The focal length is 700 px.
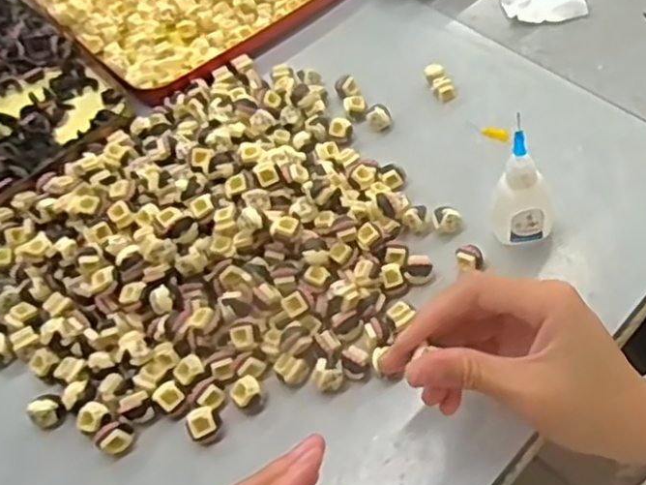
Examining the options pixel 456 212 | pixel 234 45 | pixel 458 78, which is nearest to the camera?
pixel 456 212

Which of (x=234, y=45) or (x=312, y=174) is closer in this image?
(x=312, y=174)

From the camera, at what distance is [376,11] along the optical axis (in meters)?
0.538

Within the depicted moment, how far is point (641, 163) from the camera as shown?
16.27 inches

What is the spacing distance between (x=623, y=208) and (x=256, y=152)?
0.747 feet

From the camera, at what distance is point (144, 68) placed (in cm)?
54.1

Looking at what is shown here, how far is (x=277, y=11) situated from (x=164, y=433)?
0.323m

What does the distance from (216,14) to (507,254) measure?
0.314 meters

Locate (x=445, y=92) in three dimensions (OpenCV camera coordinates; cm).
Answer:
(8.7, -10.6, 47.8)

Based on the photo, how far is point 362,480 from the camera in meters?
0.353

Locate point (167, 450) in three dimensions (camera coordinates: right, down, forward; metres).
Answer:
(-0.073, 0.105, 0.391)

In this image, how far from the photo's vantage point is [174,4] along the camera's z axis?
23.20 inches

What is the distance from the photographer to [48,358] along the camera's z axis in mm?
424

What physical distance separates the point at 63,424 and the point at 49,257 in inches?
3.89

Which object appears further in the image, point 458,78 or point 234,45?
point 234,45

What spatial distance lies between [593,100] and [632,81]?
3.5 cm

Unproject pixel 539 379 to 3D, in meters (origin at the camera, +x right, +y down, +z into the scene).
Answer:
(0.096, 0.060, 0.297)

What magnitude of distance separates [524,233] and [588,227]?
0.043 metres

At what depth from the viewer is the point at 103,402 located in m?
0.402

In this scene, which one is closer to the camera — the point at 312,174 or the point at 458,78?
the point at 312,174

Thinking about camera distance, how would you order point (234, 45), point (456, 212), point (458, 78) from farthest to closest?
1. point (234, 45)
2. point (458, 78)
3. point (456, 212)

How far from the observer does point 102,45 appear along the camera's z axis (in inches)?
22.73

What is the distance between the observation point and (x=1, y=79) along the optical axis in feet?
1.920
